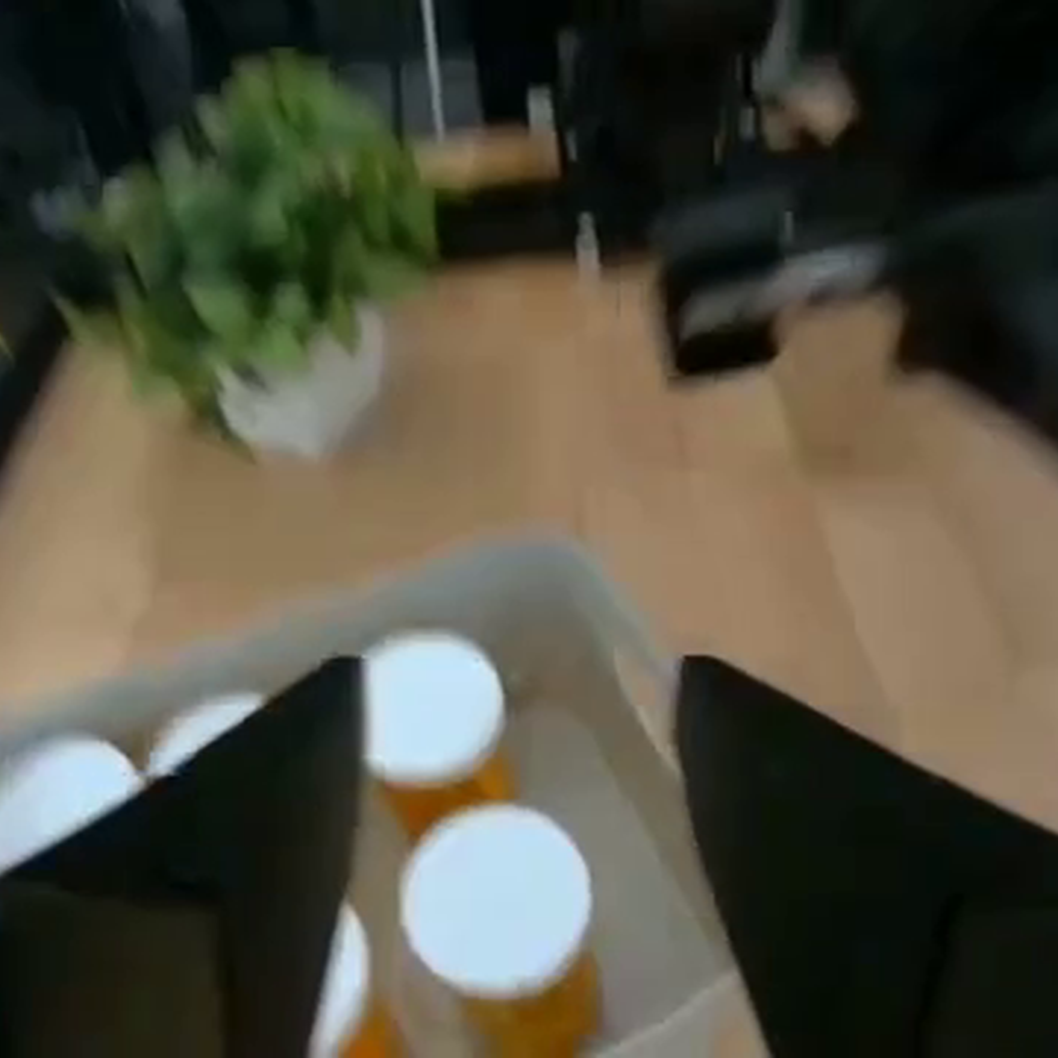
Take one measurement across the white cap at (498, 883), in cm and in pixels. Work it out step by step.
Actual size ≈ 3.8 cm
Endpoints: (498, 806), (498, 997)
Size in the image = 997 - 806 = 191 px
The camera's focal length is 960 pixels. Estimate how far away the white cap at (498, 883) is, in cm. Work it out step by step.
Depth = focal length · actual size / size in the image = 960 · 3.8 / 191 = 19.1 cm
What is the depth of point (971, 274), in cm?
21.7
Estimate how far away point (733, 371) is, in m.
0.26
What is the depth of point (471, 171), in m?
0.58
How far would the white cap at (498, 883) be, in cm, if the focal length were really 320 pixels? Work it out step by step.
Depth = focal length · actual size / size in the image = 320 · 3.8 / 191 = 6.4 cm
